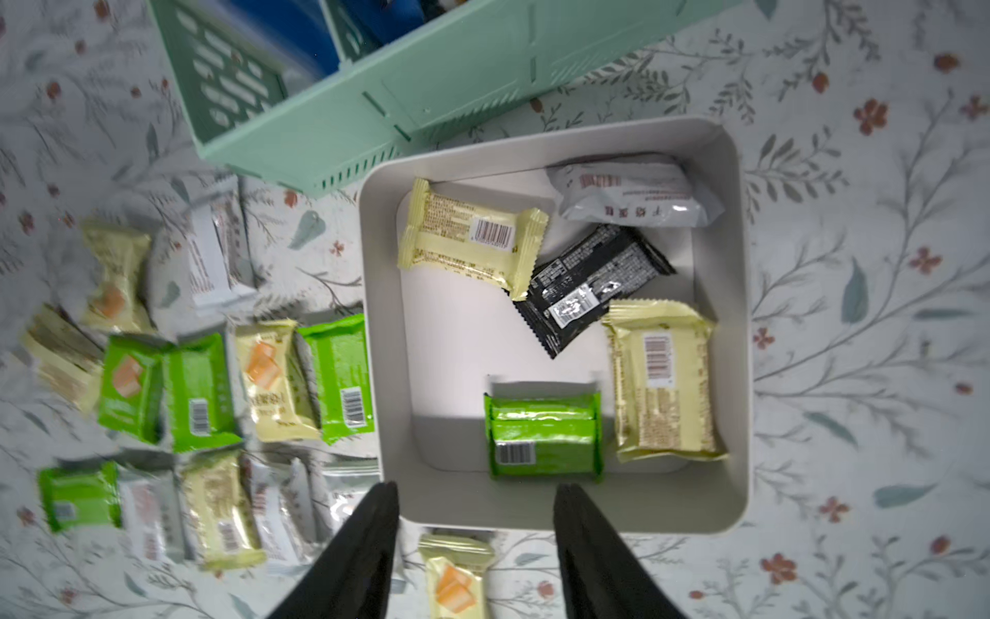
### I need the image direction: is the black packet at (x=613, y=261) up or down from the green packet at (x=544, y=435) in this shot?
Up

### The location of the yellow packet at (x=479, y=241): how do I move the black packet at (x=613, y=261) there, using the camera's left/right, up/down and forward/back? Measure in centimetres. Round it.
Left by 8 cm, up by 1 cm, forward by 1 cm

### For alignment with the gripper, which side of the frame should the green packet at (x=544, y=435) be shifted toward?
Left

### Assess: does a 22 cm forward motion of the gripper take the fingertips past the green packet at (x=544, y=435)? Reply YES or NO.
YES

